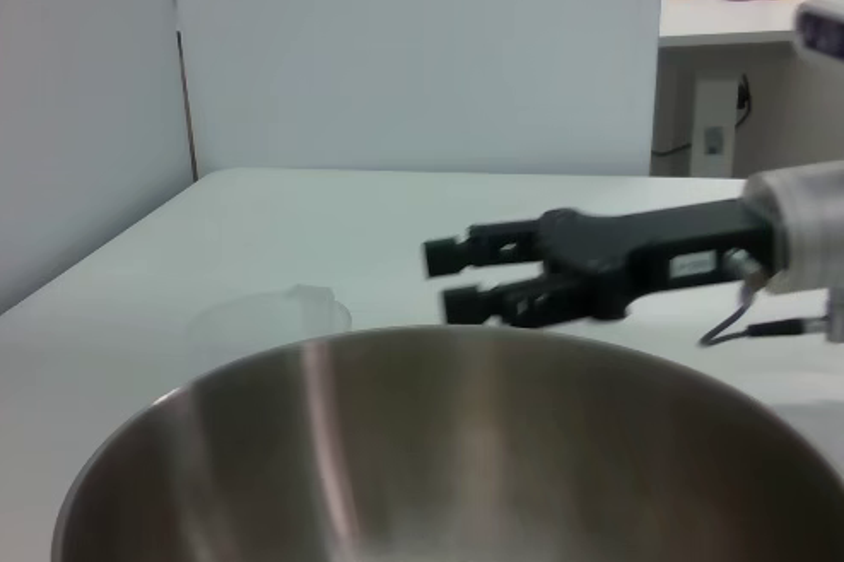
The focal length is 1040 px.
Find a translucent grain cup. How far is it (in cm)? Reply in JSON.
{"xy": [263, 325], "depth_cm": 60.2}
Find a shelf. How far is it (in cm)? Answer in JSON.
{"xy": [754, 9], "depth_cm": 171.5}
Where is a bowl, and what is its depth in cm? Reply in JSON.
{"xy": [436, 424], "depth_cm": 40.4}
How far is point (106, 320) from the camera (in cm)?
65.3
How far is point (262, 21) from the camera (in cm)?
88.1
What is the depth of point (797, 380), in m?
0.510
